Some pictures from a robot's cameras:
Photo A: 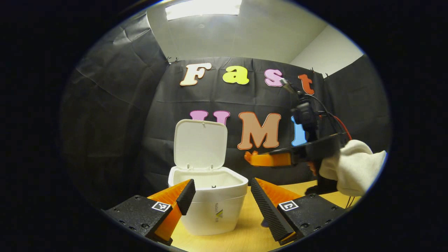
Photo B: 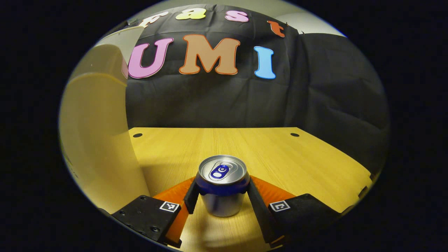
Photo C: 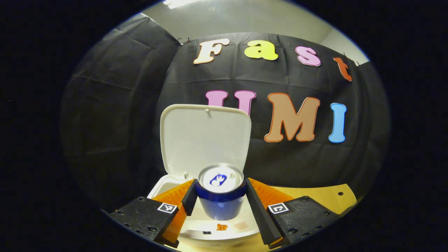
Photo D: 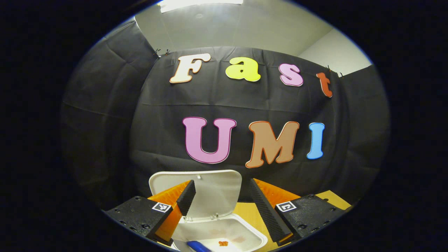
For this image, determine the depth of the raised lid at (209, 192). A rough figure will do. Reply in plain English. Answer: Along the camera's viewing axis, the raised lid at (209, 192) is 172 millimeters out.
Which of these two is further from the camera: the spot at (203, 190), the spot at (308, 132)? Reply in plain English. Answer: Depth comparison of the spot at (203, 190) and the spot at (308, 132): the farther is the spot at (308, 132).
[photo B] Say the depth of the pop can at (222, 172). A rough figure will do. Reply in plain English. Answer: The estimated depth of the pop can at (222, 172) from the camera is 109 millimeters.
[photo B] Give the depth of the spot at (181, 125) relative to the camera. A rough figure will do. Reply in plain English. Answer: The estimated depth of the spot at (181, 125) from the camera is 604 millimeters.
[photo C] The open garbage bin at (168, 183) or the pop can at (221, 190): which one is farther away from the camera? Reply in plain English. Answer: Of the open garbage bin at (168, 183) and the pop can at (221, 190), the more remote from the camera is the open garbage bin.
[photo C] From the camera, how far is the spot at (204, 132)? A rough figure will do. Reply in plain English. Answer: The distance between the camera and the spot at (204, 132) comes out to 208 millimeters.
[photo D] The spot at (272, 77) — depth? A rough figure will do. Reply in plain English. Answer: The distance between the camera and the spot at (272, 77) comes out to 585 millimeters.
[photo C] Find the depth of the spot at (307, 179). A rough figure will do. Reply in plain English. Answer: From the lens, the spot at (307, 179) is about 477 millimeters away.
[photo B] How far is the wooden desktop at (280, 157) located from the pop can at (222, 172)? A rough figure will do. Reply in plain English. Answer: The distance separating the wooden desktop at (280, 157) and the pop can at (222, 172) is roughly 303 millimeters.
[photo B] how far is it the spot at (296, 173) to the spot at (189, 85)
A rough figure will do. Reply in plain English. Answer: In the real scene, the spot at (296, 173) and the spot at (189, 85) are separated by 618 millimeters, point to point.
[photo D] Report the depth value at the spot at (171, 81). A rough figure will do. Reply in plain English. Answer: The depth of the spot at (171, 81) is 609 millimeters.
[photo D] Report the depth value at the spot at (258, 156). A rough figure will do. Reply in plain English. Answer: The spot at (258, 156) appears at a camera distance of 543 millimeters.
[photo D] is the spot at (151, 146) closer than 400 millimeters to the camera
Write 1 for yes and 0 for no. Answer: 0
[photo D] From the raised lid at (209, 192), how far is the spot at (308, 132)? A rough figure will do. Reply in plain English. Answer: The vector from the raised lid at (209, 192) to the spot at (308, 132) has a length of 660 millimeters.
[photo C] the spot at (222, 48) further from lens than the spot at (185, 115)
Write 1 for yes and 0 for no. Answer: 1
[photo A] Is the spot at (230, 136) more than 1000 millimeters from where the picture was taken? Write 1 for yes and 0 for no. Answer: 0
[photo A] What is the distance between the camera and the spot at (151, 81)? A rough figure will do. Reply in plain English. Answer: The camera is separated from the spot at (151, 81) by 709 millimeters.
